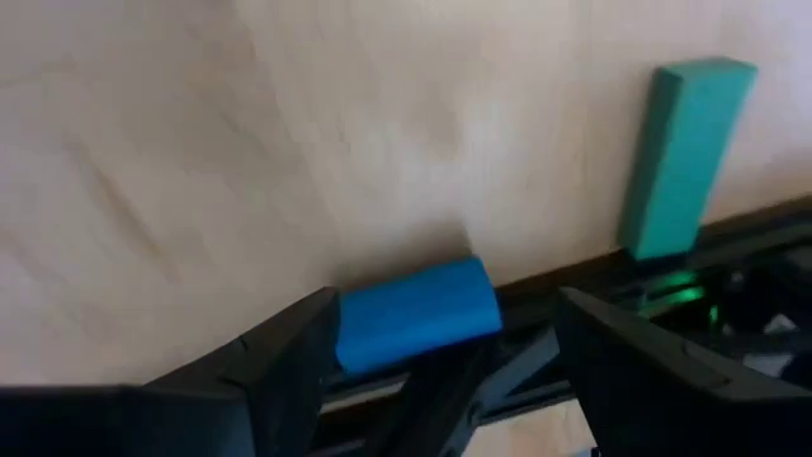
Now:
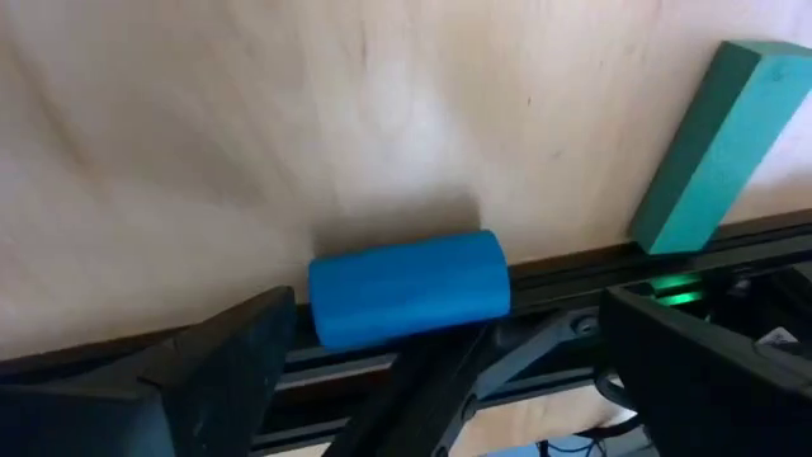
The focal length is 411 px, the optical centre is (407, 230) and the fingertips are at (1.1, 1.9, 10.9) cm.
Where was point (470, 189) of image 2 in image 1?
[455, 221]
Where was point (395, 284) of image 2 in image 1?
[396, 312]
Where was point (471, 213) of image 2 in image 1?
[460, 240]
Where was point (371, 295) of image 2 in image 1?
[378, 323]
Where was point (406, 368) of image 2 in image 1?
[416, 384]
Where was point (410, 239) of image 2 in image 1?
[409, 270]
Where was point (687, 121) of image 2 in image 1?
[641, 136]
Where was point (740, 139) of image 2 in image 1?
[689, 147]
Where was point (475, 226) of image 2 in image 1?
[465, 252]
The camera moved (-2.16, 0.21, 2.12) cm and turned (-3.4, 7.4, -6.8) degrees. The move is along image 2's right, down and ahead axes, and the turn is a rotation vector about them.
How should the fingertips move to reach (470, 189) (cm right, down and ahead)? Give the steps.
Match in image 1: (455, 221)
Lens distortion: small
Corrected for the turn = (455, 221) rotated by (3.4, -7.4, 6.8) degrees = (404, 199)
Parallax in x = 404 − 470 = -66 px
Pixels from centre = 404 − 407 = -3 px
Depth = (focal length × move right − pixels from centre × move ahead) ÷ parallax = (411 × (-2.16) − (-3) × 2.12) ÷ (-66) = (-887.76 − (-6.36)) ÷ (-66) = -881.4 ÷ (-66) = 13.4 cm
Right of the camera = (x − centre x) × depth ÷ focal length = (470 − 407) × 13.4 ÷ 411 = 2.1 cm
Down from the camera = (y − centre y) × depth ÷ focal length = (189 − 230) × 13.4 ÷ 411 = -1.3 cm
Offset = (right, down, depth) − fingertips = (2.1, -1.3, 13.4) − (1.1, 1.9, 10.9) = (1.0, -3.2, 2.5) cm
Would closing now pinch that exact spot? no
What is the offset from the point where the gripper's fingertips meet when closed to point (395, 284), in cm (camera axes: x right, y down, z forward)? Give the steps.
Match in image 1: (396, 312)
Lens distortion: small
Corrected for the turn = (396, 312) rotated by (3.4, -7.4, 6.8) degrees = (335, 283)
Parallax in x = 335 − 395 = -60 px
Pixels from centre = 335 − 407 = -72 px
Depth = (focal length × move right − pixels from centre × move ahead) ÷ parallax = (411 × (-2.16) − (-72) × 2.12) ÷ (-60) = (-887.76 − (-152.64)) ÷ (-60) = -735.12 ÷ (-60) = 12.3 cm
Right of the camera = (x − centre x) × depth ÷ focal length = (395 − 407) × 12.3 ÷ 411 = -0.4 cm
Down from the camera = (y − centre y) × depth ÷ focal length = (284 − 230) × 12.3 ÷ 411 = 1.6 cm
Offset = (right, down, depth) − fingertips = (-0.4, 1.6, 12.3) − (1.1, 1.9, 10.9) = (-1.5, -0.3, 1.4) cm
Would closing now pinch that exact spot? maybe
